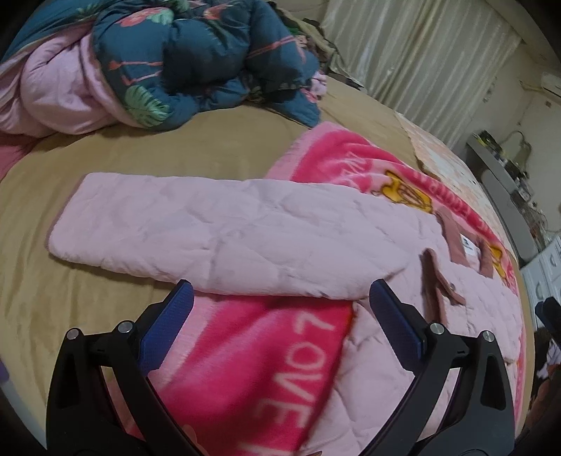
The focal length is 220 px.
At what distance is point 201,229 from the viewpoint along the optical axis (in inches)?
8.46

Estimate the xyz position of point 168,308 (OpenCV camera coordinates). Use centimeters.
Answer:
(-5.0, 3.8, 8.3)

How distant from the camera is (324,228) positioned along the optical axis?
247mm

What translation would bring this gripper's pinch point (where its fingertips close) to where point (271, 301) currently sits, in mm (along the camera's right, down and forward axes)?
(-8, 43, 74)

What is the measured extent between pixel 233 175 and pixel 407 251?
0.988 feet

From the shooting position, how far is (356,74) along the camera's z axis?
1.963 metres

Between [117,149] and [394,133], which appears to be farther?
[394,133]

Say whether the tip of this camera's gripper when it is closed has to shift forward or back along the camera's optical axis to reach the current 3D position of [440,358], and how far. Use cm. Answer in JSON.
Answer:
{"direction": "back", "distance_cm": 8.4}

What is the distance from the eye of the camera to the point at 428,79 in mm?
1606

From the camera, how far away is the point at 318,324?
206 millimetres

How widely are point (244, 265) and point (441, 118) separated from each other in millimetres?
2925

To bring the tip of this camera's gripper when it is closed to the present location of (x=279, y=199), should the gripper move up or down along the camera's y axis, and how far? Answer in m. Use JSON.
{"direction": "up", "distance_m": 0.065}

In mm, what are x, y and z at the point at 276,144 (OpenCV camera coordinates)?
(-8, -169, 442)

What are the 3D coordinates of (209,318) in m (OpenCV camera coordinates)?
(-0.067, 0.090, 0.182)

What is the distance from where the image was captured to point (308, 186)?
0.304m

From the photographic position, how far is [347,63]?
1.902 meters

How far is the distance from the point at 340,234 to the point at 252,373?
0.576 ft

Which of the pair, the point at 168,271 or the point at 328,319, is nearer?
the point at 168,271

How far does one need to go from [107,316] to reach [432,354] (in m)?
0.263

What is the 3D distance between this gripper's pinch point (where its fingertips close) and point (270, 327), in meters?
0.082

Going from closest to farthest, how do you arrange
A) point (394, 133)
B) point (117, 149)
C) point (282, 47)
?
point (117, 149) < point (282, 47) < point (394, 133)

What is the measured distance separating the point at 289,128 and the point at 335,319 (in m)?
0.454

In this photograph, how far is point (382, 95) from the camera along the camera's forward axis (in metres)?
1.972

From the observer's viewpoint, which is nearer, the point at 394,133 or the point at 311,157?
the point at 311,157

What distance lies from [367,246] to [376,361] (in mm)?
135

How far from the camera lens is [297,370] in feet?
0.562

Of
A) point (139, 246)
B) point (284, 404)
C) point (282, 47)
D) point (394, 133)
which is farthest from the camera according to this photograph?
point (394, 133)
